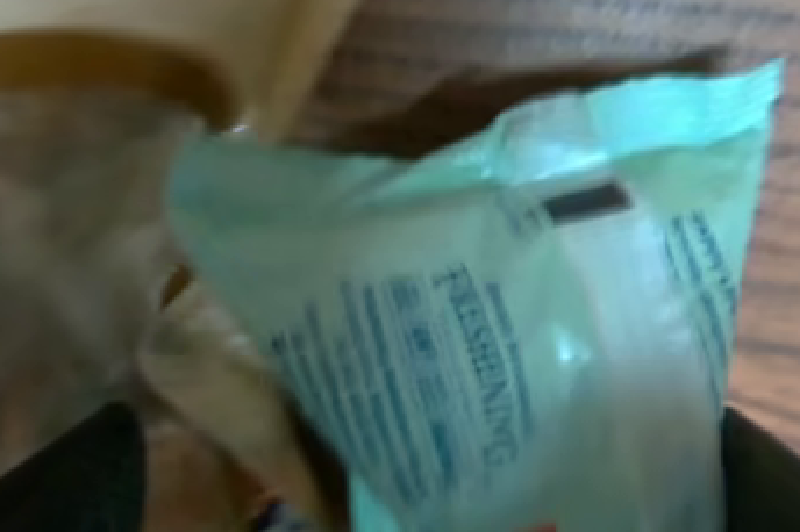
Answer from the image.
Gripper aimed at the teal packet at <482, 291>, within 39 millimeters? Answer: Yes.
